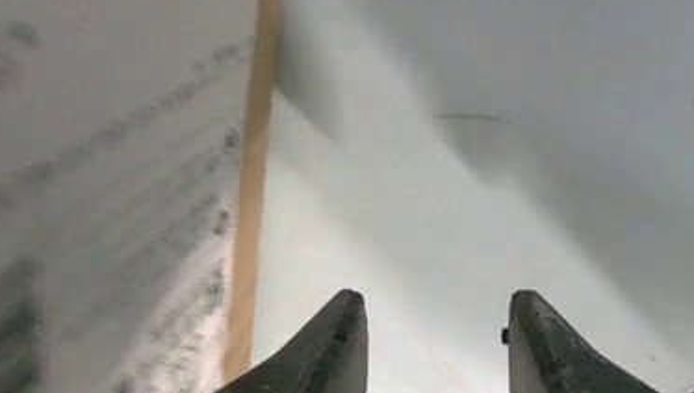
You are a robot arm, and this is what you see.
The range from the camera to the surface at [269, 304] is 0.201 m.
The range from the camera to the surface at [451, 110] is 0.159 m.
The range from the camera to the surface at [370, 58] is 0.160 m.
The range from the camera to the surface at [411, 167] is 0.168 m.
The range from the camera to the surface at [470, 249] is 0.173 m.
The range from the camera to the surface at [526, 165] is 0.159 m.
